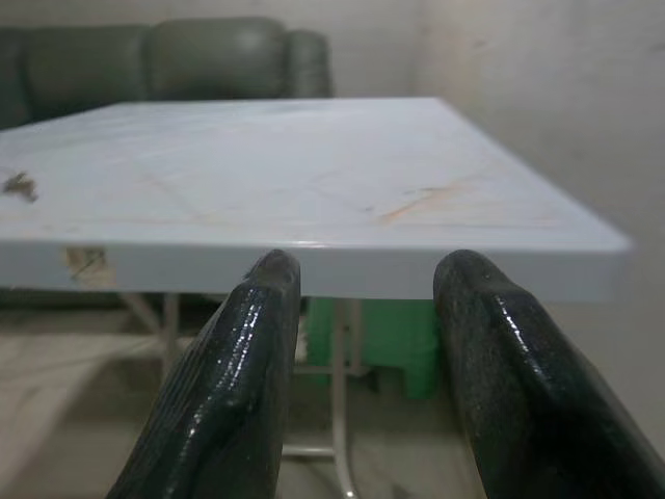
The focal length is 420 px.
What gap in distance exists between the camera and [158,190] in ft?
1.270

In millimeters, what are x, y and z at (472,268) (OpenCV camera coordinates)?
(29, 5, 87)

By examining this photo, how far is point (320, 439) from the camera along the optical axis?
98.2 cm

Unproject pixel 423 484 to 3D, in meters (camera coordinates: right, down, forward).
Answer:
(0.188, 0.509, 0.880)

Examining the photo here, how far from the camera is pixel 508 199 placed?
0.347 metres

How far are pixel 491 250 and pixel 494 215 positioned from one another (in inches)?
2.30

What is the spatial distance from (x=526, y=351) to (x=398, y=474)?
97.7 cm

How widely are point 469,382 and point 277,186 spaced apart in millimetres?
331

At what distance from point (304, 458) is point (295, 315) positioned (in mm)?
976

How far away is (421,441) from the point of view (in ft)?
3.231

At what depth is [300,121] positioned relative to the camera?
73.8 cm

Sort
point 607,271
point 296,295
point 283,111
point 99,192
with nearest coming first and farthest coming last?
point 296,295 < point 607,271 < point 99,192 < point 283,111

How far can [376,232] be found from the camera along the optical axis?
0.946ft

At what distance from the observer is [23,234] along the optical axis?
30.0 centimetres

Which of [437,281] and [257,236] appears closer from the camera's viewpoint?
[437,281]

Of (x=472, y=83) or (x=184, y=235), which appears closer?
(x=184, y=235)

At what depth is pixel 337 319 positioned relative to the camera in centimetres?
79.6

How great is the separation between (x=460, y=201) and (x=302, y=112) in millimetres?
548

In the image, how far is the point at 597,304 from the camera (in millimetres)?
273

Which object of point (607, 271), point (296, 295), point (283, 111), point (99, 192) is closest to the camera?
point (296, 295)

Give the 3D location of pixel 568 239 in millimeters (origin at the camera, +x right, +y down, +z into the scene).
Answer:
(155, -2, 276)

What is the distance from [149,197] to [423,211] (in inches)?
9.32
